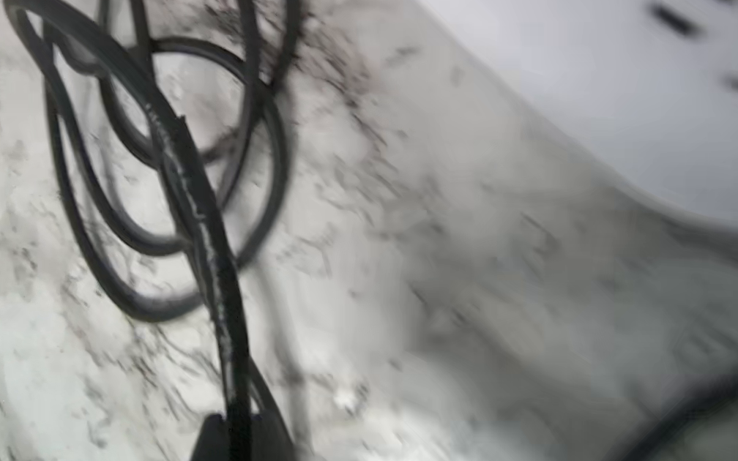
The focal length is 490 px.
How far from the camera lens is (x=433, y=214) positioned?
134 mm

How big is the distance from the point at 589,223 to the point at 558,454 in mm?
48

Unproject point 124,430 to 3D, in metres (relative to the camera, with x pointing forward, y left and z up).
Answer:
(0.177, 0.092, -0.070)

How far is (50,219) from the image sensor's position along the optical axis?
0.19 m

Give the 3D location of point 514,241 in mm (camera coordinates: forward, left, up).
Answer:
(128, -32, -2)

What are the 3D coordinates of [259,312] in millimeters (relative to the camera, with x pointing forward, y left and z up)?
(153, 35, -23)

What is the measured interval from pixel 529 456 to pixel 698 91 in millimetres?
80

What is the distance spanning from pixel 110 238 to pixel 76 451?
0.08m

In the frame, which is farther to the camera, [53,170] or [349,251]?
[53,170]

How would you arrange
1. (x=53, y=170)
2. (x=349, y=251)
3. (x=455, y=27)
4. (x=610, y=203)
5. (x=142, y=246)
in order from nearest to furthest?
(x=455, y=27), (x=610, y=203), (x=349, y=251), (x=142, y=246), (x=53, y=170)

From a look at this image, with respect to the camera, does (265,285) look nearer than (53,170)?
Yes

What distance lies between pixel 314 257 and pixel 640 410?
0.08m

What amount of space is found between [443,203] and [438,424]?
5.1 centimetres

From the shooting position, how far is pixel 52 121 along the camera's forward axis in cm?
17.7

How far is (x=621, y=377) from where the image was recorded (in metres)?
0.12

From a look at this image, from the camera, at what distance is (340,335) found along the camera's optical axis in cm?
14.5

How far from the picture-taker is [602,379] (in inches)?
4.87

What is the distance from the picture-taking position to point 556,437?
12.7 cm

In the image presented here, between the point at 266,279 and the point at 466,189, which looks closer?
the point at 466,189

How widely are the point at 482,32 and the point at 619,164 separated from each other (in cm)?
3.1

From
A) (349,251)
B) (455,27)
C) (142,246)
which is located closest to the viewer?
(455,27)

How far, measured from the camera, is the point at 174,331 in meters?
0.17

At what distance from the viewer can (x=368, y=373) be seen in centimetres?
14.2
